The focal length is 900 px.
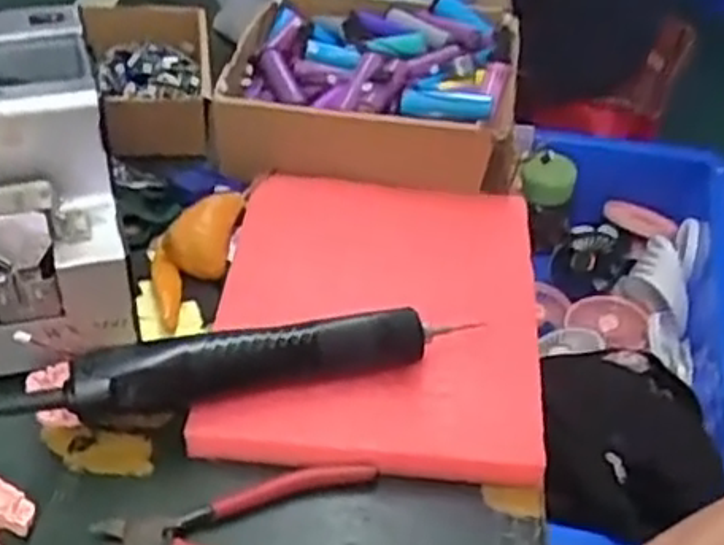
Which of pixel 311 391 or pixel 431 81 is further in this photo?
pixel 431 81

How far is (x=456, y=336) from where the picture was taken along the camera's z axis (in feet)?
1.77

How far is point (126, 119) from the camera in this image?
0.69 m

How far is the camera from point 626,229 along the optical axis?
3.399ft

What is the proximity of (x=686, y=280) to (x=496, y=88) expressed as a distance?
16.02 inches

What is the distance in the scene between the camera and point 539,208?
1.04m

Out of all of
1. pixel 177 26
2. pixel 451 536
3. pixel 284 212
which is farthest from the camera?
pixel 177 26

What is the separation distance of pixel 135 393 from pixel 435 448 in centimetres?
16.2

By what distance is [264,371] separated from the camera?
489 mm

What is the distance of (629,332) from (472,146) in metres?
0.37

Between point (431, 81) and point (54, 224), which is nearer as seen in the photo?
point (54, 224)

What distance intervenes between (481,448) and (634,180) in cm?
64.1

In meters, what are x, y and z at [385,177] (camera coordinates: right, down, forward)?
(0.016, -0.068, 0.675)

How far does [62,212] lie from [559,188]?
0.65m

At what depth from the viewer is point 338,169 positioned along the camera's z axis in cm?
67.4

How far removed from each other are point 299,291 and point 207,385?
24.0 cm

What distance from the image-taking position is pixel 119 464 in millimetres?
481

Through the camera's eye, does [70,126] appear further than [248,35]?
No

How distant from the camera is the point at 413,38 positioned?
0.74m

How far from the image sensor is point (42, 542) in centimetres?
43.3

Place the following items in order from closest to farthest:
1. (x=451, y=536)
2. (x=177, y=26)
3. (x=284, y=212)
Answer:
(x=451, y=536)
(x=284, y=212)
(x=177, y=26)

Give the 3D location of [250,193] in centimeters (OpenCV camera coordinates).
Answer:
(-8.2, -5.7, 66.2)

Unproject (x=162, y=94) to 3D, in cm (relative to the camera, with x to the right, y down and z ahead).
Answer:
(-16.0, -14.1, 73.2)
